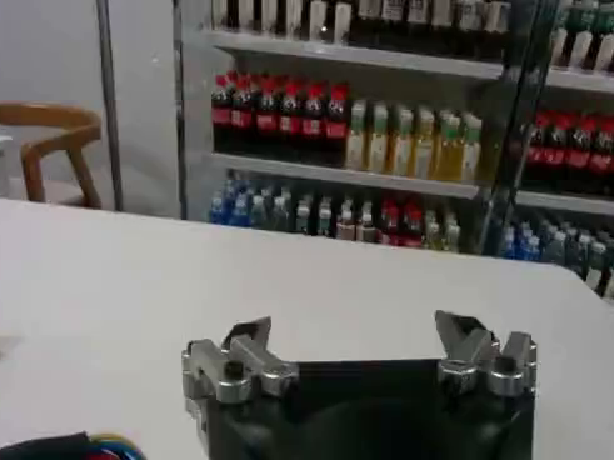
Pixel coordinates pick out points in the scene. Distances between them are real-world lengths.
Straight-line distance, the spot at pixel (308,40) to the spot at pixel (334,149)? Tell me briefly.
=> roughly 0.33 meters
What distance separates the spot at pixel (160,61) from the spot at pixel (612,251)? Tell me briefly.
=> 1.92 meters or so.
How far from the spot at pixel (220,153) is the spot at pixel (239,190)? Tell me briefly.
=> Roughly 0.21 meters in a straight line.
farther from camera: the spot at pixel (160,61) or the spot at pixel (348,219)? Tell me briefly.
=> That's the spot at pixel (160,61).
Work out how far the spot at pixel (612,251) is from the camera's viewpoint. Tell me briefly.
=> 1.27 meters from the camera.
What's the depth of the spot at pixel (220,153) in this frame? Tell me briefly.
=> Depth: 1.37 meters.
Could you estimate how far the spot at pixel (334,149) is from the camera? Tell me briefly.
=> Its depth is about 1.34 meters.
